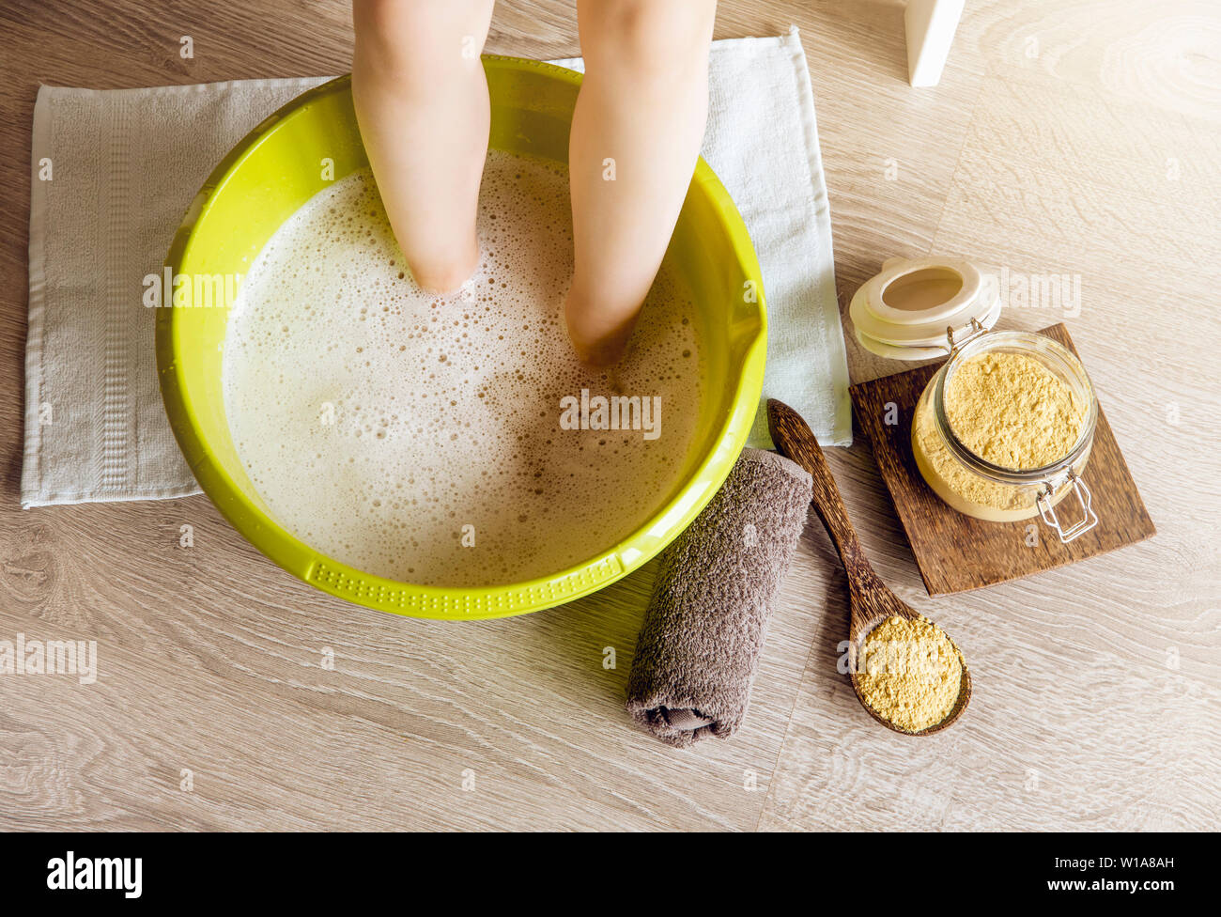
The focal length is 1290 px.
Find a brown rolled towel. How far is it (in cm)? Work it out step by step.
Pixel: (718, 603)
Opposite edges: (662, 740), (774, 455)
Size in pixels = √((774 - 662)² + (740 - 455)²) = 306 px
True size ≈ 17.0 cm
Depth = focal length · true size / size in pixels = 1290 · 17.0 / 306 = 71.7 cm
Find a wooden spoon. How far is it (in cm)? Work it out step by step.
Pixel: (850, 554)
Opposite edges: (774, 398), (933, 730)
Size in pixels = √((933 - 774)² + (730 - 398)²) = 368 px
True size ≈ 21.4 cm
Depth = focal length · true size / size in pixels = 1290 · 21.4 / 368 = 75.0 cm
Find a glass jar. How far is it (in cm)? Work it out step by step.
Pixel: (994, 479)
Opposite edges: (950, 333), (1062, 540)
Size in pixels = √((1062 - 950)² + (540 - 333)²) = 235 px
True size ≈ 13.3 cm
Depth = focal length · true size / size in pixels = 1290 · 13.3 / 235 = 73.0 cm
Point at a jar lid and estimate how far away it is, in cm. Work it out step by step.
Pixel: (922, 306)
Opposite edges: (853, 322), (997, 289)
Size in pixels = √((997 - 853)² + (322 - 289)²) = 148 px
True size ≈ 8.8 cm
Depth = focal length · true size / size in pixels = 1290 · 8.8 / 148 = 76.7 cm
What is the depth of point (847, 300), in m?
0.803
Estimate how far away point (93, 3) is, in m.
0.841
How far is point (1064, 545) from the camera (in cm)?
74.7
